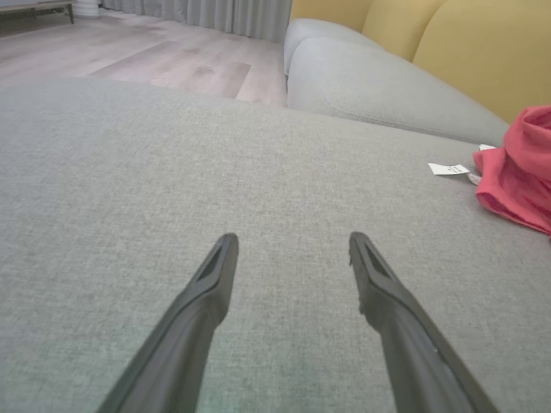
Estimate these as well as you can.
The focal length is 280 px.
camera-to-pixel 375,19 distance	2052 millimeters
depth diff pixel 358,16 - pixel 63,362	2187 millimeters
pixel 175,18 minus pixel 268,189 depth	2935 millimeters
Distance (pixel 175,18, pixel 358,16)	2022 millimeters
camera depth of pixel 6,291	131 millimeters
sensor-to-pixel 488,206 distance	228 millimeters
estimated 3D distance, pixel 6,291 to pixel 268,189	156 millimeters
